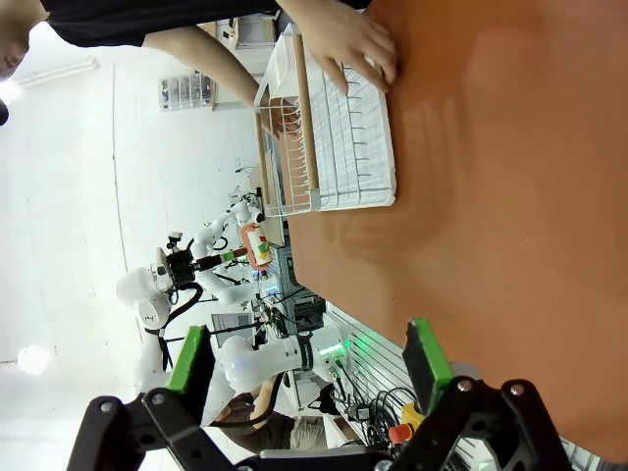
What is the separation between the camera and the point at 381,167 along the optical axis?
23.22 inches

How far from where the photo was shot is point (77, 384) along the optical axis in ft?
10.971

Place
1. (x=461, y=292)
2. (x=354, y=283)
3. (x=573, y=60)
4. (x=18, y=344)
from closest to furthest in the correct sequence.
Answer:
1. (x=573, y=60)
2. (x=461, y=292)
3. (x=354, y=283)
4. (x=18, y=344)

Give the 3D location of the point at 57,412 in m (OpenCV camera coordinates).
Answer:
(-3.201, 2.117, 3.216)

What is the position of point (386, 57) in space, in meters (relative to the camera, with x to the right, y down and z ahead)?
(0.106, -0.273, 0.469)

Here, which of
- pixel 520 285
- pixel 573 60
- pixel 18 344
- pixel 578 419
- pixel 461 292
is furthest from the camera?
pixel 18 344

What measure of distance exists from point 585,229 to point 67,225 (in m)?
4.336

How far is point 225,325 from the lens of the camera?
3.119m

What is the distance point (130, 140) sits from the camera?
11.790 ft

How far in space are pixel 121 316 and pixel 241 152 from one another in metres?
2.399

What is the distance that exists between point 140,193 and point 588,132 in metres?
4.106

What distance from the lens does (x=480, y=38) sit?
12.69 inches

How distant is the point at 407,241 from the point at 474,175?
19.1cm

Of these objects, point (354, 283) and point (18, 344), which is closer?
point (354, 283)

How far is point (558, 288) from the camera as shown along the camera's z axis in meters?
0.280

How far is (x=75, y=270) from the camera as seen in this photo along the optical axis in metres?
3.379

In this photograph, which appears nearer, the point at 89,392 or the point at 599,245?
the point at 599,245

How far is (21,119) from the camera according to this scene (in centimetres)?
304.5

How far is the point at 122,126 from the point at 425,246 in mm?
4095

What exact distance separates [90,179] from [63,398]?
2.689 metres

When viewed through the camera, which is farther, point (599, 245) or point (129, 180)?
point (129, 180)

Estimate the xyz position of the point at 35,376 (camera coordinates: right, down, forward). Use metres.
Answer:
(-3.402, 1.633, 3.146)

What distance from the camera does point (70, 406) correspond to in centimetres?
328.7
